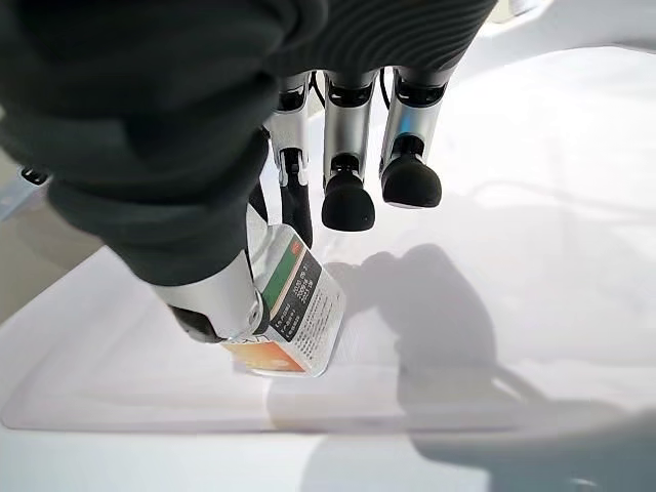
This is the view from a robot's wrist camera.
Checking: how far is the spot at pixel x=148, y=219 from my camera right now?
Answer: It's about 4.8 cm away.
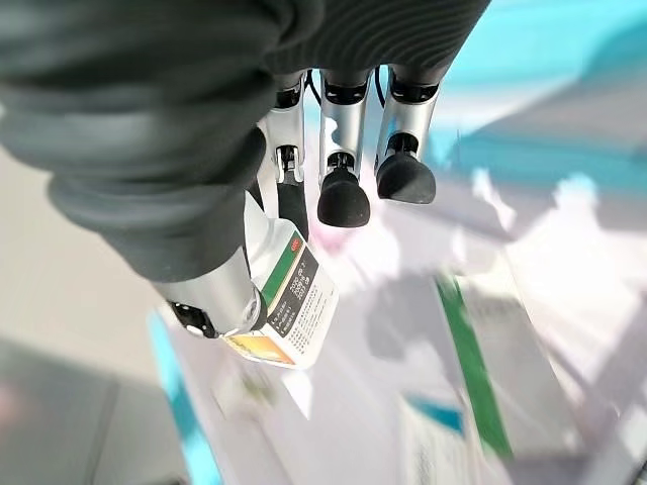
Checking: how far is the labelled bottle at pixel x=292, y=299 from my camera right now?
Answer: It's about 11.5 cm away.
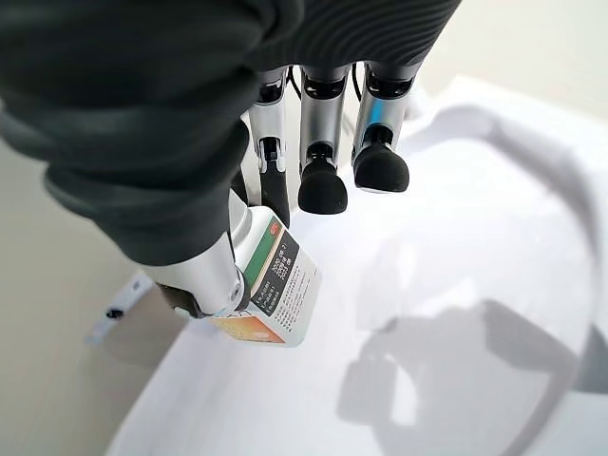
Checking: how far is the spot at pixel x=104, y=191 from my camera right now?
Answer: It's about 5.0 cm away.
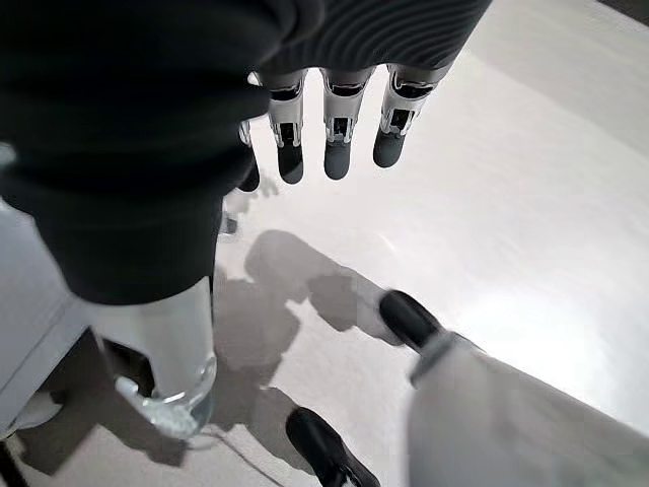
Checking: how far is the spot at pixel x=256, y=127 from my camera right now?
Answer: It's about 72.4 cm away.
